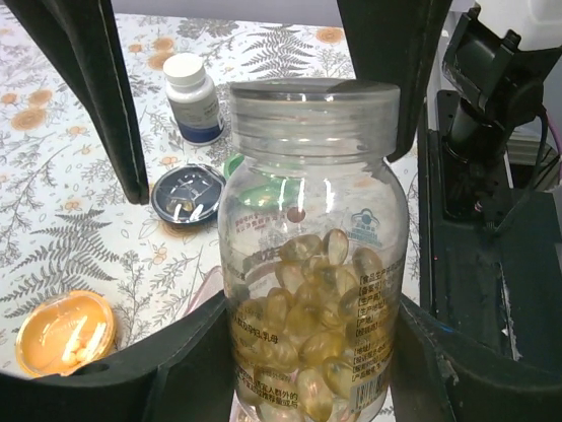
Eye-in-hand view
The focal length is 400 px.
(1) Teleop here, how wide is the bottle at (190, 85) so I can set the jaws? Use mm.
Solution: 48 millimeters
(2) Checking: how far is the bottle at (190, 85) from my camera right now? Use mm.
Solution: 391 millimeters
